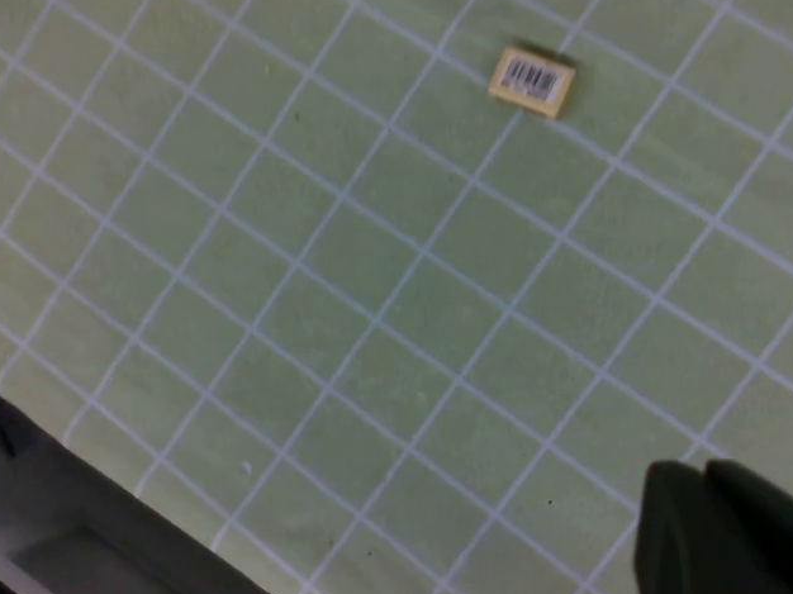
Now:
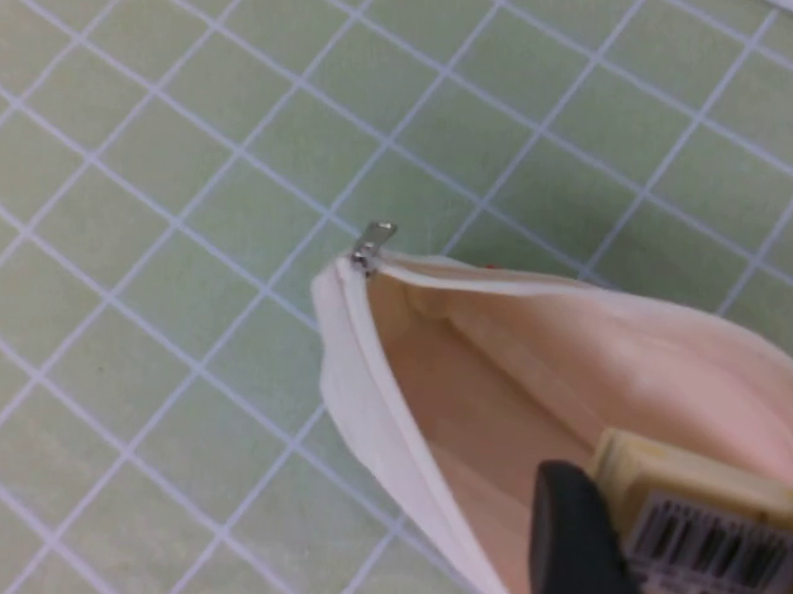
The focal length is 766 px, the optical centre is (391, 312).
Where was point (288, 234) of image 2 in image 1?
out of view
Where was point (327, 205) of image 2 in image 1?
out of view
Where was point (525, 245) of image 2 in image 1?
out of view
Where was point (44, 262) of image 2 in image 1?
out of view
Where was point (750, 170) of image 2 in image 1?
out of view
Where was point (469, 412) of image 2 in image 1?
out of view
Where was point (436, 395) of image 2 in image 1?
out of view
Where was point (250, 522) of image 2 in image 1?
out of view
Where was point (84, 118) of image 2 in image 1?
out of view
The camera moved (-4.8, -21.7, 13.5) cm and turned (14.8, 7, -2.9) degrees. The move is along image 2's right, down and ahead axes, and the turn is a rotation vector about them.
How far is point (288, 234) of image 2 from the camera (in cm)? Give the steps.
Match in image 1: out of view, so can't triangulate
Depth by eye ≈ 32.4 cm
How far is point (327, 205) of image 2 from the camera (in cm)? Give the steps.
Match in image 1: out of view, so can't triangulate
Depth by eye ≈ 32.6 cm
